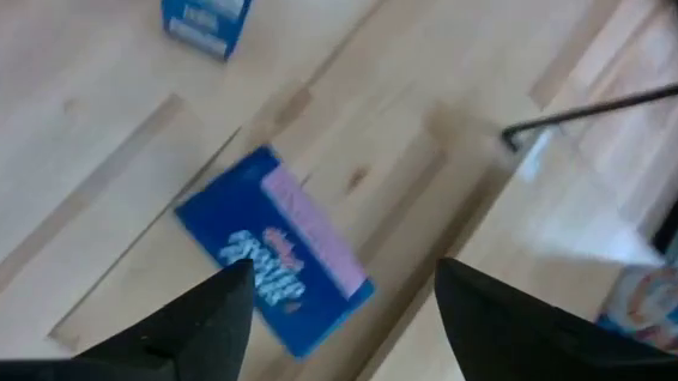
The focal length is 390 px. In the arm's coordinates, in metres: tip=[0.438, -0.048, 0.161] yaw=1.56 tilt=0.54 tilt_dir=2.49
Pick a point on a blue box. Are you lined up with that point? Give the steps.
Blue box: at (274, 251)
Spot straight below the gripper: (315, 271)
Error right in the picture ≈ -0.015 m
Error up in the picture ≈ 0.008 m
Picture right, in the arm's axes = (cos(yaw), sin(yaw)) = (cos(1.56), sin(1.56)) = (0.011, 1.000)
Picture up, in the arm's axes = (-sin(yaw), cos(yaw)) = (-1.000, 0.011)
Move = error right × picture right + error up × picture up = -0.015 × (0.011, 1.000) + 0.008 × (-1.000, 0.011) = (-0.008, -0.015) m
New position = tip + move = (0.438, -0.048) + (-0.008, -0.015) = (0.430, -0.063) m
Length of the move = √((-0.008)² + (-0.015)²) = 0.017 m
Lined up (within 0.02 m)? 0.017 < 0.02, so yes
